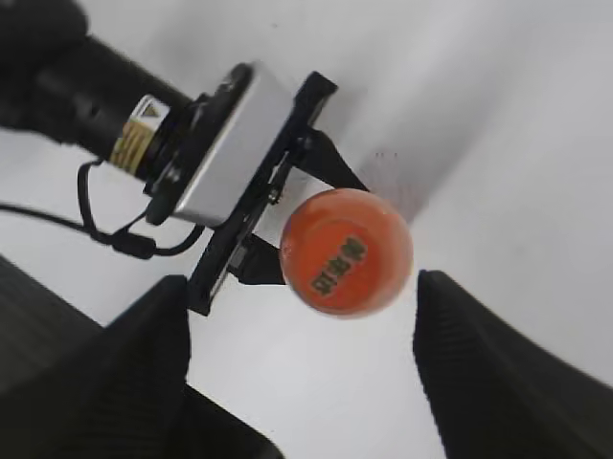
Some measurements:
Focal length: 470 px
Point 129,119 has a depth from the camera of 26 centimetres.
The camera's distance to the cap at 347,251 comes out to 15 centimetres.
In the real scene, the cap at 347,251 and point 449,391 are separated by 6 centimetres, point to point.
The estimated depth of point 428,360 from the camera is 11 centimetres.
Looking at point 352,174 and point 8,404, the one further back is point 352,174.
In this image, the depth of point 227,55 is roughly 42 centimetres.
Along the camera's viewing axis, point 449,391 is 10 centimetres out.
Along the camera's viewing axis, point 170,54 is 43 centimetres out.
